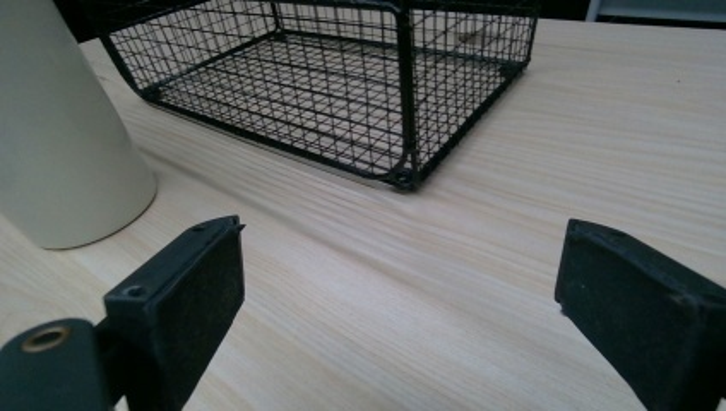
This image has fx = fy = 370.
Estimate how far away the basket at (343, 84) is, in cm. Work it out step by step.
True size: about 33.4 cm
Edge pixels: (141, 95), (499, 95)
Size in pixels = 499 - 141 = 358 px
Depth = focal length * true size / size in pixels = 370 * 33.4 / 358 = 34.5 cm
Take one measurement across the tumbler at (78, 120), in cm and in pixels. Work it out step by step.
True size: about 11.0 cm
Edge pixels: (78, 45), (78, 245)
Size in pixels = 245 - 45 = 200 px
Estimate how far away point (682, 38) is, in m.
0.35
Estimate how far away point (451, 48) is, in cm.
39.1
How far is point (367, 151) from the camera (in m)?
0.26
